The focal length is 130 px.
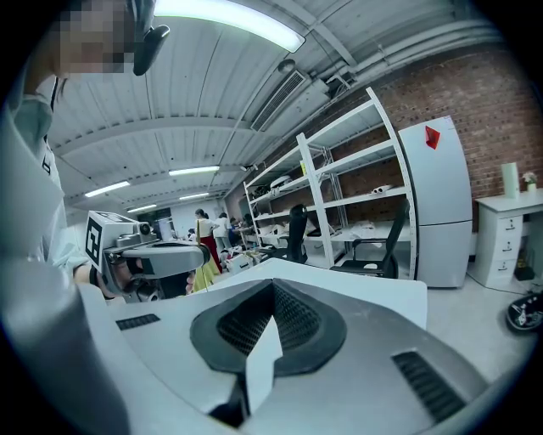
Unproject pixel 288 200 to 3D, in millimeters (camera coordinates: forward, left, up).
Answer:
(3020, -370, 358)

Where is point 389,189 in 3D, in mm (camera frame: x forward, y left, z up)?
(1072, -1259, 288)

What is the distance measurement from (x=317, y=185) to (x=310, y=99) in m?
1.364

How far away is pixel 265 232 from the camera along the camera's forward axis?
315.4cm

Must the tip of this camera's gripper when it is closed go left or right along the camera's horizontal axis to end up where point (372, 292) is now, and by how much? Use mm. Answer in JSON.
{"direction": "right", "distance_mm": 328}

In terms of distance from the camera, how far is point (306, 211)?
1.567 meters

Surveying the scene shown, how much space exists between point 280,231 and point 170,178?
3.769 m

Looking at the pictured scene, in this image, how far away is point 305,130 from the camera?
215.8 centimetres

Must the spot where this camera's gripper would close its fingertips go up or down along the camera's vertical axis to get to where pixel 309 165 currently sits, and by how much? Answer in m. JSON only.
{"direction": "up", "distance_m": 0.701}

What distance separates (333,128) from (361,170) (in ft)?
2.498

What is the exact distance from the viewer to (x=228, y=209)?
636.4cm

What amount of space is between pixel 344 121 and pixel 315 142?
519 millimetres

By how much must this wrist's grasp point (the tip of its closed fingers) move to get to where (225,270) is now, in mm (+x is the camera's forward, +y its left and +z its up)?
(2831, 1172, -1311)

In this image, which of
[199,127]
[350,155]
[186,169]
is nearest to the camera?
[350,155]

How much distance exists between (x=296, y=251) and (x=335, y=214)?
3.415ft

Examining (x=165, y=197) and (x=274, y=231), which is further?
(x=165, y=197)

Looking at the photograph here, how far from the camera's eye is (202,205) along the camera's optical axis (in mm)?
5618

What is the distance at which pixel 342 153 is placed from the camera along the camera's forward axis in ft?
5.664

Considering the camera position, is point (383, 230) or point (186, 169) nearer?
point (383, 230)

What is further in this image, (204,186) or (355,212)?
(204,186)

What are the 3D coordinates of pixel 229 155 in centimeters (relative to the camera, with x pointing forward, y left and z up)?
(333.0, 122.3, 172.9)

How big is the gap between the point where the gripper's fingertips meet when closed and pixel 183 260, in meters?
0.095

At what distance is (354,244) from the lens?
110.2 centimetres

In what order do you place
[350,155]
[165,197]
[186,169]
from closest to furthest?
1. [350,155]
2. [186,169]
3. [165,197]

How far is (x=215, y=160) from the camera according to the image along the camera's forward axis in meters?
3.373

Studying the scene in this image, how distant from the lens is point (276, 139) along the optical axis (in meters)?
2.760

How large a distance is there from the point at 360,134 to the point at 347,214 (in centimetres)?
121.9
